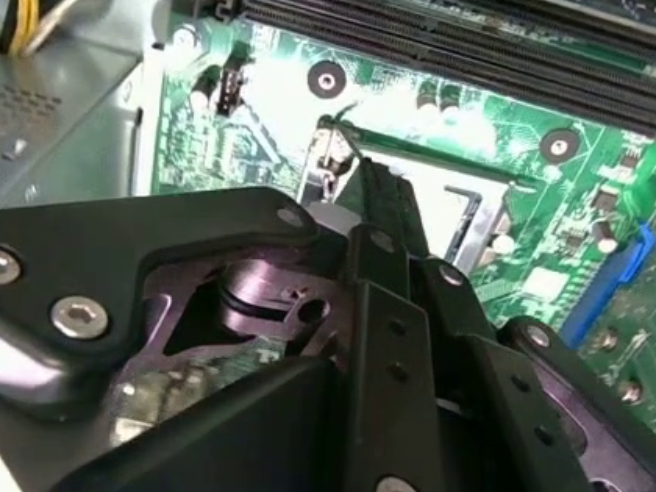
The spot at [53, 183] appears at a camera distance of 15.3 cm.
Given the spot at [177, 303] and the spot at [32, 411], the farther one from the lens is the spot at [177, 303].
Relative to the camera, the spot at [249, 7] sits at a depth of 17.1 cm.
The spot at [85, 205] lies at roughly 8.9 cm from the camera.
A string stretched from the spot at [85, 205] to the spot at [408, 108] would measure 12.3 cm.
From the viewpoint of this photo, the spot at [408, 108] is 19.0 cm away.
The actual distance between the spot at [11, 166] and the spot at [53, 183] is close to 1.7 cm.
